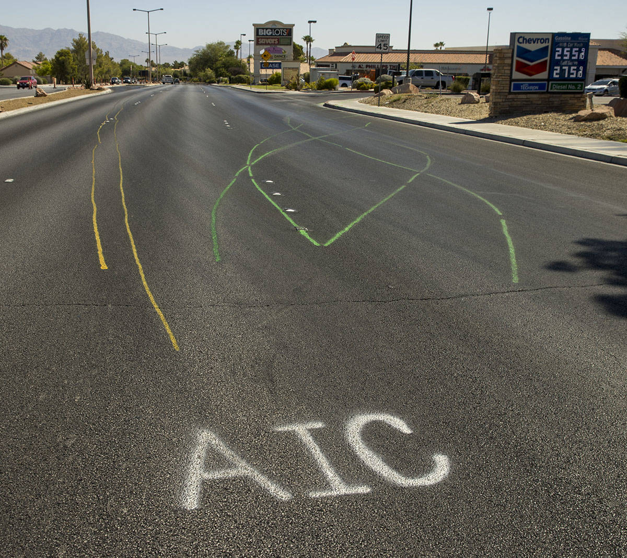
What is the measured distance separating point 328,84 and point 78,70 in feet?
104

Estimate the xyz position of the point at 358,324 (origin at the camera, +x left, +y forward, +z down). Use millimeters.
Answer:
(-400, 5262, 406)

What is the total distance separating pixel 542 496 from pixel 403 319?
2355 mm

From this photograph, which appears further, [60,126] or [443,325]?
[60,126]

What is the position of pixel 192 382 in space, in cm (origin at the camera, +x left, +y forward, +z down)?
(87, 429, 75)

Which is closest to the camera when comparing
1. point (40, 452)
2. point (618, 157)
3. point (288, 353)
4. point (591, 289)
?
point (40, 452)

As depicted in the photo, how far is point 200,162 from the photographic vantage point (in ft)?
44.6

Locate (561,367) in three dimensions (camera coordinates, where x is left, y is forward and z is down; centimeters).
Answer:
(-191, 458, 68)

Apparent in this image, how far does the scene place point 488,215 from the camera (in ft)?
30.1

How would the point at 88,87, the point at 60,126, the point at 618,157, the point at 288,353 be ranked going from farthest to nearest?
the point at 88,87 > the point at 60,126 > the point at 618,157 > the point at 288,353

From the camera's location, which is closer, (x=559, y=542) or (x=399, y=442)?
(x=559, y=542)

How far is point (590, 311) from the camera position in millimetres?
5590

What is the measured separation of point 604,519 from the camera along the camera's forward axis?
10.0ft

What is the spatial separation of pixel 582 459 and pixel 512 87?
23.2 m

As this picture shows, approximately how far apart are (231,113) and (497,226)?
2071 cm

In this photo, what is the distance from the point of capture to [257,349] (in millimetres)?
4793

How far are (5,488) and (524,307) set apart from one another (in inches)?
178

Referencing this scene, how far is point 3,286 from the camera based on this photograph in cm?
600

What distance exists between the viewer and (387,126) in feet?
76.3

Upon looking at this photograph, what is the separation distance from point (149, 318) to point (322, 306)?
62.4 inches

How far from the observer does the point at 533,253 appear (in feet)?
24.0

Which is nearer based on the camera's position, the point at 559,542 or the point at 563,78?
the point at 559,542

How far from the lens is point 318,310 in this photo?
5.54 m
